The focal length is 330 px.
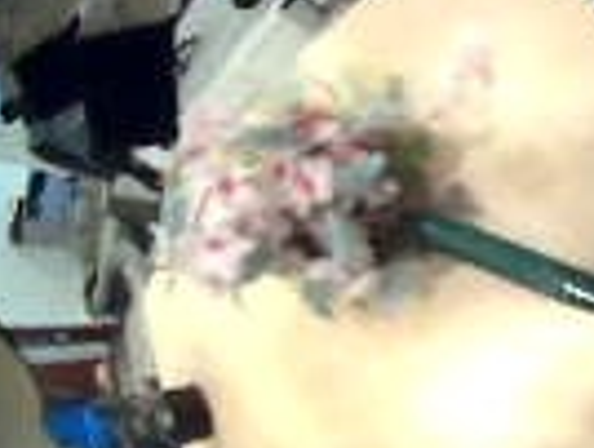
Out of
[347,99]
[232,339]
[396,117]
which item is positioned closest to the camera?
[396,117]

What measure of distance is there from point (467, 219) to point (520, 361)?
0.152 m

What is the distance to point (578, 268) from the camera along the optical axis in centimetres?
19.5

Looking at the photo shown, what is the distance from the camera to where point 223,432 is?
0.672 meters

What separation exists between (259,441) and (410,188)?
503mm

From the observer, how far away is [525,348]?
0.237 meters

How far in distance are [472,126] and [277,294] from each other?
0.364 m

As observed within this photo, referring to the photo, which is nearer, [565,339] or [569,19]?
[565,339]

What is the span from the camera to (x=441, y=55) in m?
0.367

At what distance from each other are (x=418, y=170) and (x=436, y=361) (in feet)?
0.691

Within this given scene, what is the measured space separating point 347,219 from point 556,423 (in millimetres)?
269

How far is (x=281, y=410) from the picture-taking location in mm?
512

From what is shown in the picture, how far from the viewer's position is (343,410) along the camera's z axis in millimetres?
408

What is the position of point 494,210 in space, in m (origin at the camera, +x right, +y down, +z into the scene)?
(0.181, -0.017, 0.282)

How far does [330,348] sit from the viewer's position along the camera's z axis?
434 millimetres

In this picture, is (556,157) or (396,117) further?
(396,117)

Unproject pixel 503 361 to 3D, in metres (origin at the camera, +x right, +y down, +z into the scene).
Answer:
(0.178, 0.131, 0.252)

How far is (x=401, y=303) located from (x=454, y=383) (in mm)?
105

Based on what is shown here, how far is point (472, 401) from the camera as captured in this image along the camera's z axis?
0.272 meters

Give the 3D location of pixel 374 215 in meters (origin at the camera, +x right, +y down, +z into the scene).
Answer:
(0.074, -0.009, 0.334)

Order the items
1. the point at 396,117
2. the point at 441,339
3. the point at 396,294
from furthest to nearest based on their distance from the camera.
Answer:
1. the point at 396,117
2. the point at 396,294
3. the point at 441,339

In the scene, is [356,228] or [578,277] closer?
[578,277]

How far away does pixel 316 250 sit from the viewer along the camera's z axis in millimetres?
313
